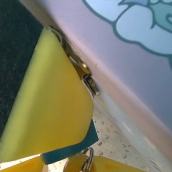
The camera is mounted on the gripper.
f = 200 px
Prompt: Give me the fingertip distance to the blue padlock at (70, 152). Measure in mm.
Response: 25 mm

